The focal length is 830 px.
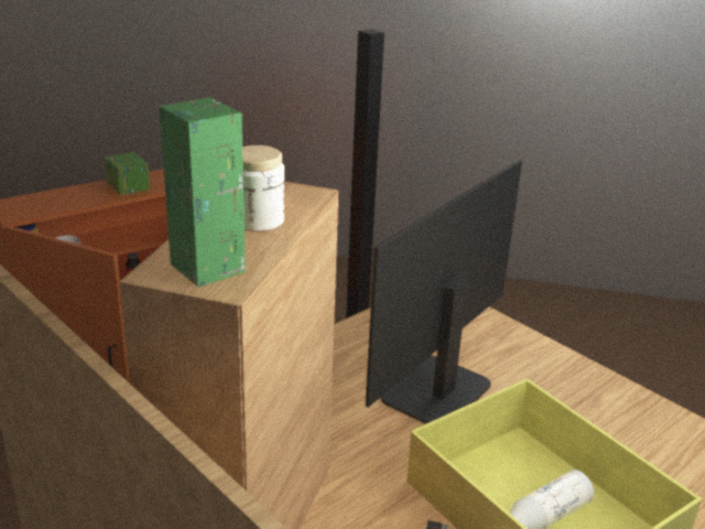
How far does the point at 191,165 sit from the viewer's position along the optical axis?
952 mm

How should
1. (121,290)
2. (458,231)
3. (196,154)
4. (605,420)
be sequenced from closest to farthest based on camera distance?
(196,154)
(121,290)
(458,231)
(605,420)

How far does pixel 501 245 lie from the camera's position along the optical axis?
184.5cm

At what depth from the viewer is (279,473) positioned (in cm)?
126.8

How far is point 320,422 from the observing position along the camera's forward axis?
4.770 ft

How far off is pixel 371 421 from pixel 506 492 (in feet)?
1.03

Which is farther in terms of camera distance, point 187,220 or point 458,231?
point 458,231

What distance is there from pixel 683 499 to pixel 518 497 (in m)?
0.29

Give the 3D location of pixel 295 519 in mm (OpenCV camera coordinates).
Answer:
(-96, 433, 1410)

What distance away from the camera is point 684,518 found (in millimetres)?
1374

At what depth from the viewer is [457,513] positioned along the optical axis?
1.45 metres

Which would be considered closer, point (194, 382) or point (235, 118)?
point (235, 118)

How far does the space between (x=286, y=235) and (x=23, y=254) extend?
159.9 centimetres

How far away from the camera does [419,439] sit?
1494 millimetres

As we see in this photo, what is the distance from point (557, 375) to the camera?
1888mm

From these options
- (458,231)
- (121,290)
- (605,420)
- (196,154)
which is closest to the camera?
(196,154)

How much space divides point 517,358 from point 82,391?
1112 millimetres

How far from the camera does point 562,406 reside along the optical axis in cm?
159.6

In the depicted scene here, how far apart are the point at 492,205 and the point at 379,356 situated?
1.424 ft

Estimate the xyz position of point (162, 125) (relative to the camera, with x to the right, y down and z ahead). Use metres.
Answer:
(-0.225, -0.165, 0.983)

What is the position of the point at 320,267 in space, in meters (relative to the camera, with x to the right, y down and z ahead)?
(-0.050, 0.004, 1.286)

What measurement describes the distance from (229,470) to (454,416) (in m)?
0.56
